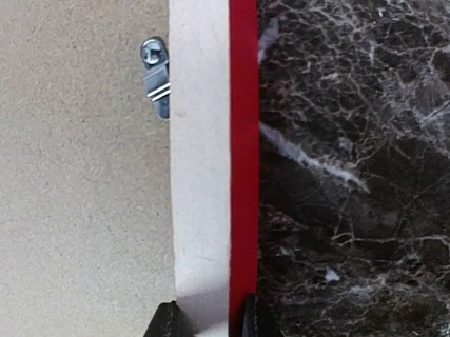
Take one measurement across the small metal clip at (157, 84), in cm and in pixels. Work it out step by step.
Actual span ≈ 2.3 cm
Opposite edges: (152, 38), (162, 120)
Span in pixels = √((162 - 152)² + (120 - 38)²) = 83 px
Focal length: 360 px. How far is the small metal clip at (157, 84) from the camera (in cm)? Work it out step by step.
Distance from the camera = focal length · actual span / span in pixels = 360 · 2.3 / 83 = 10.0 cm
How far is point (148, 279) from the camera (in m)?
0.10
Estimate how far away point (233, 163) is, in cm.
8.1
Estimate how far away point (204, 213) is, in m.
0.08
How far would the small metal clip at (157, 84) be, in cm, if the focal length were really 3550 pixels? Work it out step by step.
Distance from the camera = focal length · actual span / span in pixels = 3550 · 2.3 / 83 = 98.4 cm
